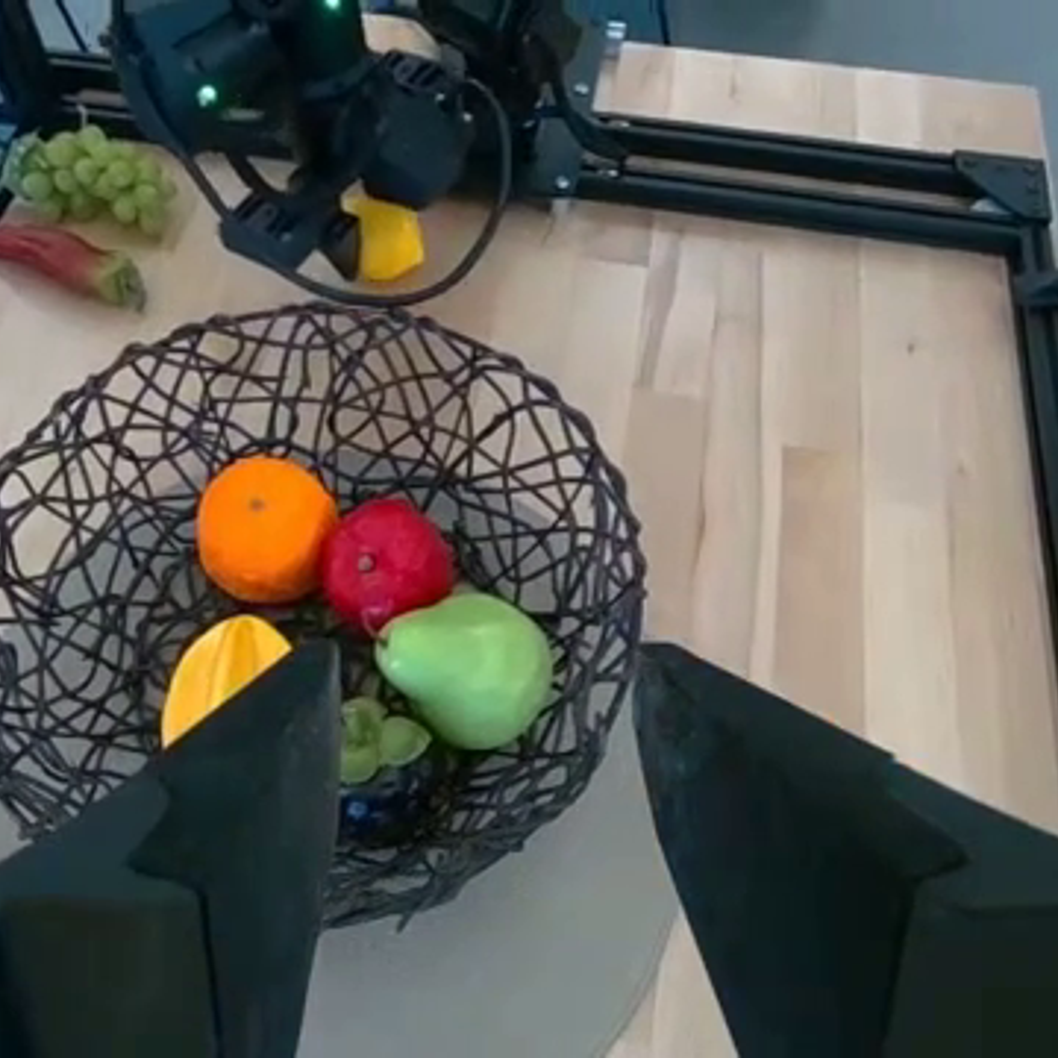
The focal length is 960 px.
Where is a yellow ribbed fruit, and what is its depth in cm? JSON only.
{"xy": [236, 648], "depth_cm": 45.4}
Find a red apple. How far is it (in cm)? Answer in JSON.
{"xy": [389, 568], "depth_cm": 47.4}
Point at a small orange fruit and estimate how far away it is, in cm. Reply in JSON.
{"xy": [271, 512], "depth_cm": 49.3}
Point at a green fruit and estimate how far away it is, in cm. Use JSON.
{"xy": [465, 659], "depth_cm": 42.9}
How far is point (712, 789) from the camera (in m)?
0.08
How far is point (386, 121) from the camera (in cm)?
53.3
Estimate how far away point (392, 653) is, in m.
0.43
